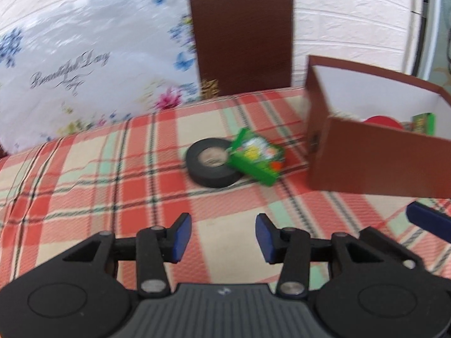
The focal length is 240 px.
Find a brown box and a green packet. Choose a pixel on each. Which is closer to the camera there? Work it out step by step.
Brown box: at (352, 156), depth: about 21.4 cm
Green packet: at (253, 155), depth: about 27.0 cm
Depths: 21.4 < 27.0
Closer: brown box
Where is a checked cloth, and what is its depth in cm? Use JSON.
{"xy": [121, 179], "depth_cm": 28.9}
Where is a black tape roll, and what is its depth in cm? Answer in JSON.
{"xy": [207, 155], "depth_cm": 29.6}
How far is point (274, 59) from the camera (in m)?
0.44
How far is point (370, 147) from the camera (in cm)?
20.1
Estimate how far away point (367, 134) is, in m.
0.19
